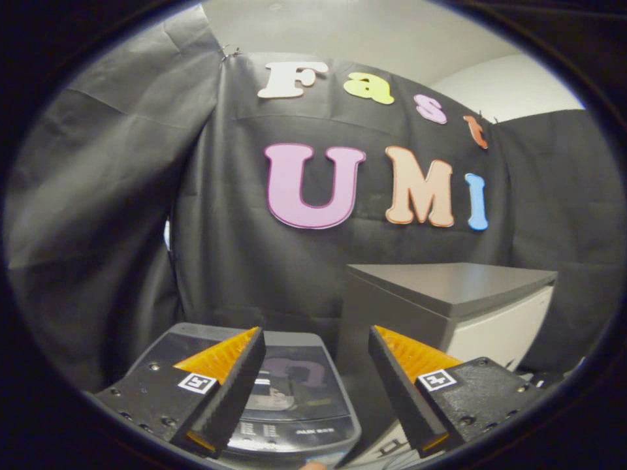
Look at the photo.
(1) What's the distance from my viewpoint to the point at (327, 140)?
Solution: 63.2 centimetres.
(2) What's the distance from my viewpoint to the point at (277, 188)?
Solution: 62.2 centimetres.
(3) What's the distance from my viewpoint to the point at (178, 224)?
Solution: 52.2 centimetres.
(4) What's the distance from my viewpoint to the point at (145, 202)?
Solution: 39.7 centimetres.
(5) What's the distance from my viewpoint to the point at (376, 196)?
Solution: 65.7 centimetres.
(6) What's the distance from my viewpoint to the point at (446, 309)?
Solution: 15.3 centimetres.
